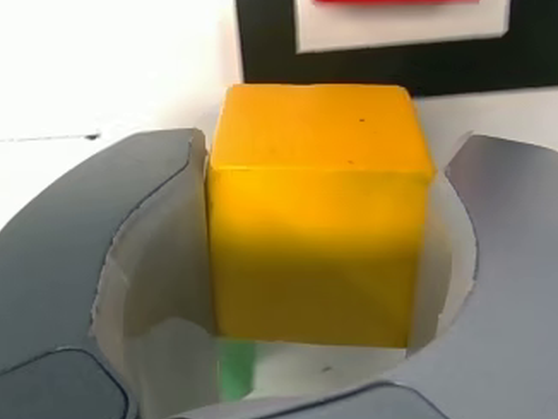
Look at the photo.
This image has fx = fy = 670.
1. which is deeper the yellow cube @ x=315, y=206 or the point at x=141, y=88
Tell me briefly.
The point at x=141, y=88 lies farther out.
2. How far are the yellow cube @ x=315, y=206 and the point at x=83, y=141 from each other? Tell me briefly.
They're about 0.130m apart.
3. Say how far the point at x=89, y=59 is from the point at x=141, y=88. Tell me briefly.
Around 0.019m.
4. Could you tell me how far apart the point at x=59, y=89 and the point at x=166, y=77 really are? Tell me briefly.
Roughly 0.036m in a straight line.
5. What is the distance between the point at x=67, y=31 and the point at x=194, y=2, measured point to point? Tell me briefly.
Estimated: 0.041m.
